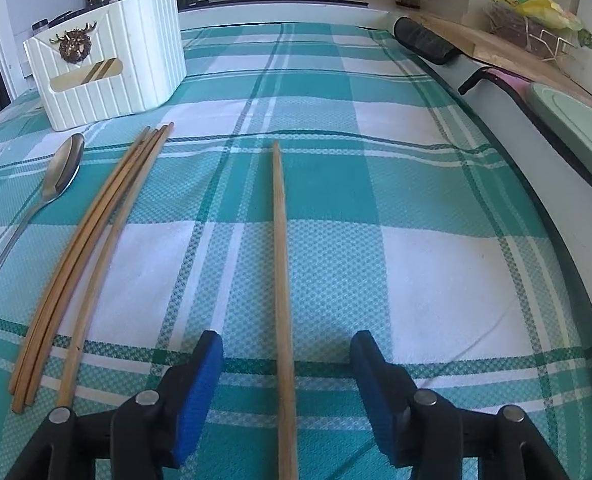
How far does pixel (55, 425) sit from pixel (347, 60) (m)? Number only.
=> 0.464
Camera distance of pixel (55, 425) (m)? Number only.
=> 0.051
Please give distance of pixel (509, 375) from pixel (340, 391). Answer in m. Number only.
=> 0.080
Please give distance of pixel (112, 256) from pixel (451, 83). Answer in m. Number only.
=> 0.370
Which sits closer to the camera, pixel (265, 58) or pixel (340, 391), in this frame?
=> pixel (340, 391)
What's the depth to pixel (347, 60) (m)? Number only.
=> 0.380
